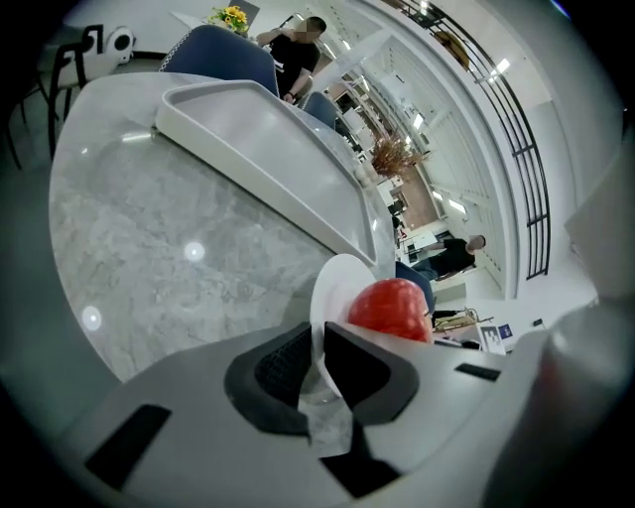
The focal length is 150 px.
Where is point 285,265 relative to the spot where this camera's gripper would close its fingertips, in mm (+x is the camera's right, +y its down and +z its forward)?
(-40, -40, 40)

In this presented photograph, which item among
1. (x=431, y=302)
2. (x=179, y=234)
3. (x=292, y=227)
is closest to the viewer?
(x=179, y=234)

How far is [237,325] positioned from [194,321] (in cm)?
3.0

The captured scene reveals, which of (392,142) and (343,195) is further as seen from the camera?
(392,142)

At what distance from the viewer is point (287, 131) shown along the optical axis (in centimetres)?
24.0

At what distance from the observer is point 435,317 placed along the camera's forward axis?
7.899ft

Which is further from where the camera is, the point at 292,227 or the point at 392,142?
the point at 392,142

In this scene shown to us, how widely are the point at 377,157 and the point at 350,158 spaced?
0.720ft

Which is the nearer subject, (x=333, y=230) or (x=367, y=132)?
(x=333, y=230)

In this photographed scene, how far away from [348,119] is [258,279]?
2861mm

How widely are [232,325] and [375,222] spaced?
533 millimetres

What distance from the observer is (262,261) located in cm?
13.3

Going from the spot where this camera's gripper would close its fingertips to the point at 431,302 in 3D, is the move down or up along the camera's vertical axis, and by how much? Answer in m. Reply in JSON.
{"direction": "down", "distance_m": 0.190}

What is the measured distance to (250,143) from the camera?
0.515 feet

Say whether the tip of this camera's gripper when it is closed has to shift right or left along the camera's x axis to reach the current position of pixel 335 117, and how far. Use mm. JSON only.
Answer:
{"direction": "right", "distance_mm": 96}

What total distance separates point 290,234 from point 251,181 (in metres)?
0.071

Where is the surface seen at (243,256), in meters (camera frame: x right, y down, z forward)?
(-0.062, 0.004, 0.120)

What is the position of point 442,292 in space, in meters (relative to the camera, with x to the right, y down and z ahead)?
(2.957, 0.948, 2.887)

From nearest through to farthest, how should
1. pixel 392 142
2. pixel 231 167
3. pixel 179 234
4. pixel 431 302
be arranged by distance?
pixel 179 234
pixel 231 167
pixel 392 142
pixel 431 302

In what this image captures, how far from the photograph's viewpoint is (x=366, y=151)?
82.47 inches

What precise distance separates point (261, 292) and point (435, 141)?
499.8cm

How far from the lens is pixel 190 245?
0.295 feet

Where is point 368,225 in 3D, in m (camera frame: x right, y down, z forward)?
(0.120, -0.061, 0.334)

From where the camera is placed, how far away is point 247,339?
0.321 ft

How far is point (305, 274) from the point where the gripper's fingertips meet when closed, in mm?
66

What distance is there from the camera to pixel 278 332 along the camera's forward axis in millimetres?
118

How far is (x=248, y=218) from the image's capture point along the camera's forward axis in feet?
0.446
